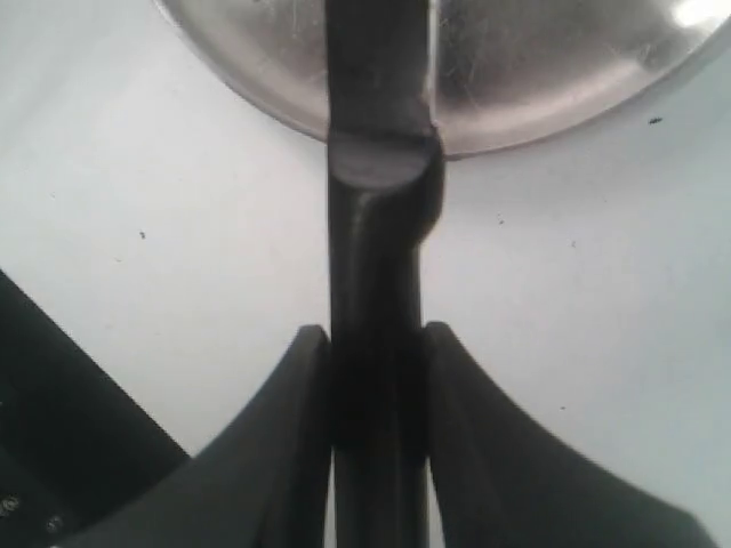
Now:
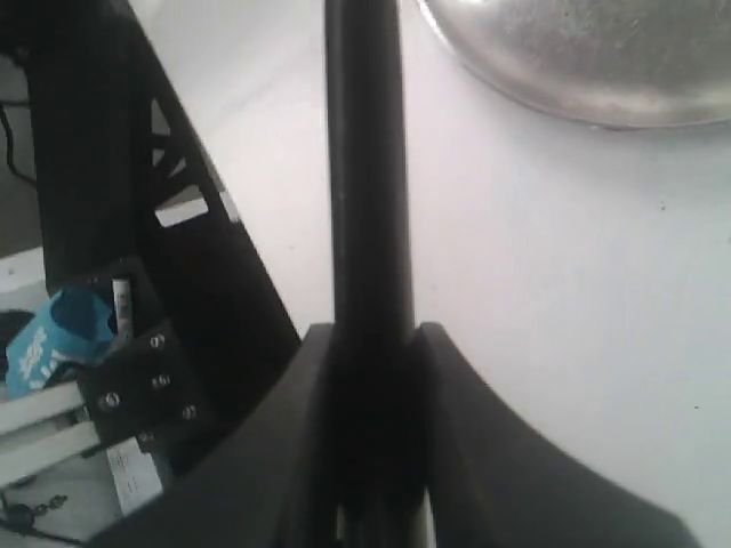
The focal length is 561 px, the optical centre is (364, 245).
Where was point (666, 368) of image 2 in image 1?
[534, 382]
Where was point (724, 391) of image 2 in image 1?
[593, 395]
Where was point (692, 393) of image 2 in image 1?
[563, 402]
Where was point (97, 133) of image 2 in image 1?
out of view
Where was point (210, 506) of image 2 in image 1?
on the gripper
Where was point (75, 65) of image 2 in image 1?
out of view
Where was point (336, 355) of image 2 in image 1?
on the gripper
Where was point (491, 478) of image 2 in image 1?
on the gripper
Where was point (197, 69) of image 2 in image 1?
out of view
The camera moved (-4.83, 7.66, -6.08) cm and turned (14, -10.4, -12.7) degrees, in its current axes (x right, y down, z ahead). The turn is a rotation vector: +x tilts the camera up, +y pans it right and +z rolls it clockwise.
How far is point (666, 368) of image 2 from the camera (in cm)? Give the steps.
Same point in image 1: (534, 382)
Lens distortion: small
Corrected for the turn = (534, 382) rotated by (-14, 10.4, 12.7) degrees = (620, 612)
Disparity in y = 612 - 368 = 244 px
Pixels from centre = 612 - 245 = 367 px
Depth = (focal length * move down - pixels from centre * move ahead) / disparity = (561 * 7.66 - 367 * (-6.08)) / 244 = (4297.26 - (-2231.36)) / 244 = 6528.62 / 244 = 26.8 cm
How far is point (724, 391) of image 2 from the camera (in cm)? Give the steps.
Same point in image 1: (593, 395)
Lens distortion: small
Corrected for the turn = (593, 395) rotated by (-14, 10.4, 12.7) degrees = (694, 653)
Disparity in y = 653 - 391 = 262 px
Pixels from centre = 653 - 245 = 408 px
Depth = (focal length * move down - pixels from centre * move ahead) / disparity = (561 * 7.66 - 408 * (-6.08)) / 262 = (4297.26 - (-2480.64)) / 262 = 6777.9 / 262 = 25.9 cm
